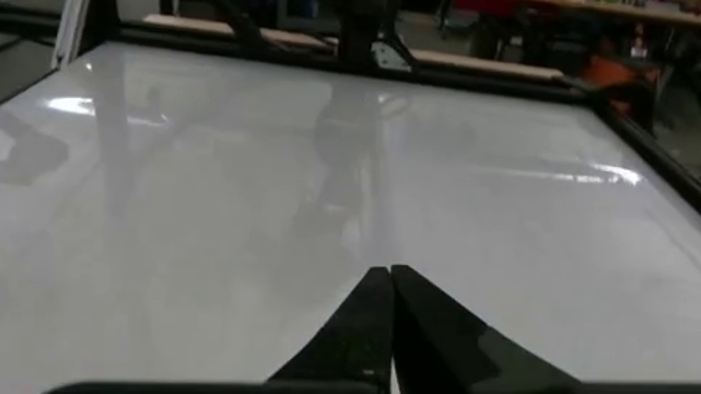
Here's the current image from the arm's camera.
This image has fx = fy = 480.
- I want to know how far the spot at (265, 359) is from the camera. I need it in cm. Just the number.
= 26.8
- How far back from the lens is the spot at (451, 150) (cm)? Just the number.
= 52.9
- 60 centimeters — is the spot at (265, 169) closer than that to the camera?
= yep
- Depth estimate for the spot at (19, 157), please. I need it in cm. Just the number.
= 39.4
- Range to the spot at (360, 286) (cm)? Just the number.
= 9.3
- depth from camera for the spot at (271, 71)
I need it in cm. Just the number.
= 65.2
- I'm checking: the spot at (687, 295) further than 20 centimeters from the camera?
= yep
